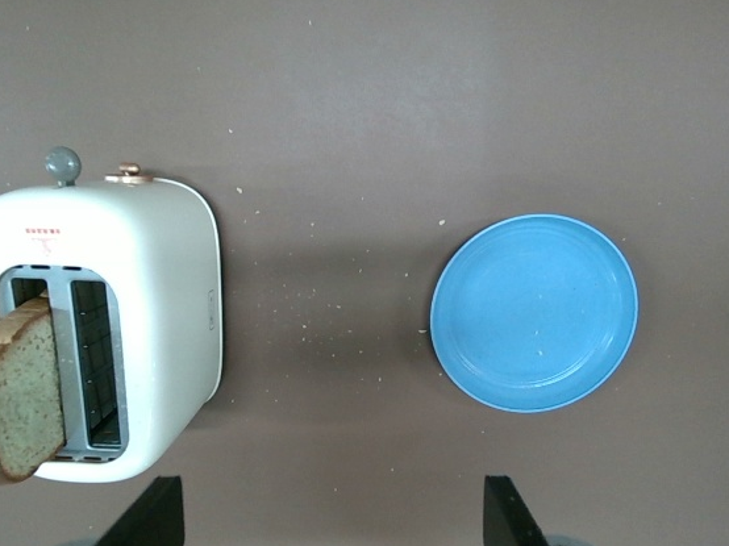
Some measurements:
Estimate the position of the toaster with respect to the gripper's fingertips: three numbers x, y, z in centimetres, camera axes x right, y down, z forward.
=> (-15.6, -9.3, 17.9)
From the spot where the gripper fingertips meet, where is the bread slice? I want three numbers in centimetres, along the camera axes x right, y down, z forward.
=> (-21.5, 0.3, 15.0)
